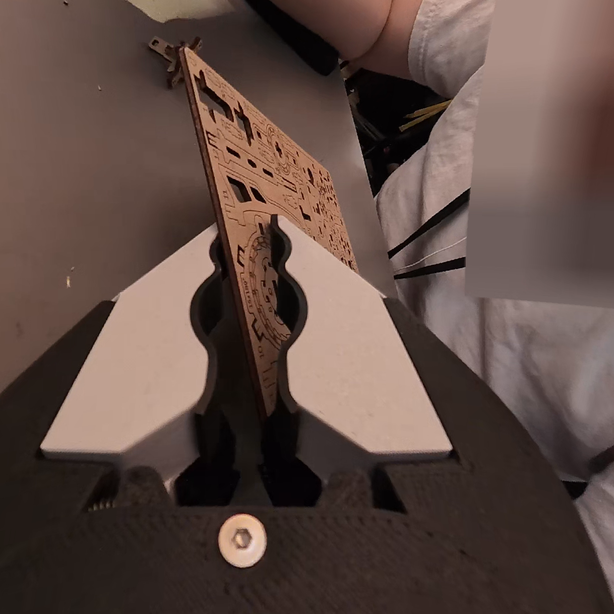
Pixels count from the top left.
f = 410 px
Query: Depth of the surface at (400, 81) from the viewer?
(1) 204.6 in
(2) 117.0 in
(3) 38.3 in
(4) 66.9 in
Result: (4)
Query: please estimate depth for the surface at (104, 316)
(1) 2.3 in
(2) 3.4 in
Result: (2)
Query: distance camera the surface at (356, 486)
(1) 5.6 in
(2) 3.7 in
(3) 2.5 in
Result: (3)
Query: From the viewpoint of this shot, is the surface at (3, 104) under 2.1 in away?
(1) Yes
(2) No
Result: (2)
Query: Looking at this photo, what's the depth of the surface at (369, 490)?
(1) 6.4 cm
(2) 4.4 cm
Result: (1)
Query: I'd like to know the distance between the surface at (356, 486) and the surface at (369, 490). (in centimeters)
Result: 0.2 cm
